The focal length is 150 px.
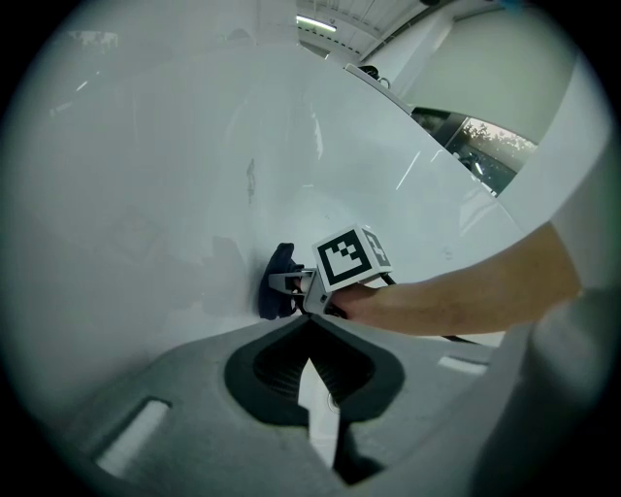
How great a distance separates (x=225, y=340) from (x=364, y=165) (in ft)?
2.406

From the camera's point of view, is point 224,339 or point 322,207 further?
point 322,207

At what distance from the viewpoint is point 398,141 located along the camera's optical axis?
1.750 feet

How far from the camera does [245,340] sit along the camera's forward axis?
0.068m

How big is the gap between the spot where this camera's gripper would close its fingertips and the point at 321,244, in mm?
92

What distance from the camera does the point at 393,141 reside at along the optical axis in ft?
1.772

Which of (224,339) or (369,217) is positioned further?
(369,217)

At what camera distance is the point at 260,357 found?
0.058 m

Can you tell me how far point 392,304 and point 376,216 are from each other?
541mm

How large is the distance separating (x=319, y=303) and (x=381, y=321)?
77 millimetres

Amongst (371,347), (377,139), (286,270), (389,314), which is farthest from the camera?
(377,139)

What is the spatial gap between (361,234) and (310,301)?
0.339 ft

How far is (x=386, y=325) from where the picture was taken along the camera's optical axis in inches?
5.79

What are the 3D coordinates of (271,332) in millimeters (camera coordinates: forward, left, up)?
(78, 24, -51)

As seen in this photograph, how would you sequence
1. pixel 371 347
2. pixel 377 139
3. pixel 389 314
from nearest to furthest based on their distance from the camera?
1. pixel 371 347
2. pixel 389 314
3. pixel 377 139

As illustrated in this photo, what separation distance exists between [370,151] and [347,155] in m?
0.109

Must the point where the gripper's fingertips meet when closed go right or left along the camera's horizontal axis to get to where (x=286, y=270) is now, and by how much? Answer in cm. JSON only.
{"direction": "left", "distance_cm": 5.5}

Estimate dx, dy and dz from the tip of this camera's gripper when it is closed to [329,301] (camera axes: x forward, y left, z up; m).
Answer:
(0.058, -0.013, -0.012)

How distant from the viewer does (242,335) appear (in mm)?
73

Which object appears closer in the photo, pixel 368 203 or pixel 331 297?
pixel 331 297

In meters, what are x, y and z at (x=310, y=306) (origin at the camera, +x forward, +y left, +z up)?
(0.180, 0.003, -0.077)

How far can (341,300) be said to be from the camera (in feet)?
0.577

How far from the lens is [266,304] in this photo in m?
0.263

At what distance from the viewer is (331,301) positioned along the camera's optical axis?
176mm

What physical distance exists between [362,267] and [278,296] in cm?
16.6

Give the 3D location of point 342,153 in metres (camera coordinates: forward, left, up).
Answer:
(0.578, -0.133, 0.414)

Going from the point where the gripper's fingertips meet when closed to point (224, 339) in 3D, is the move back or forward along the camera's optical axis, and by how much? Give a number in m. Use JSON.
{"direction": "back", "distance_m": 0.043}
